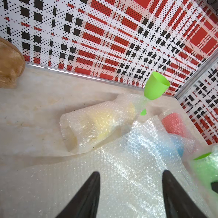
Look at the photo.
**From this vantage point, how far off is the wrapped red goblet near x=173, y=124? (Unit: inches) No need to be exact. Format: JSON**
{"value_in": 18}

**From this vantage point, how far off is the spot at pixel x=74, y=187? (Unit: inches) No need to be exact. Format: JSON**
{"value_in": 11}

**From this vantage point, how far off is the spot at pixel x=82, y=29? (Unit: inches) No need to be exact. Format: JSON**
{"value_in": 18}

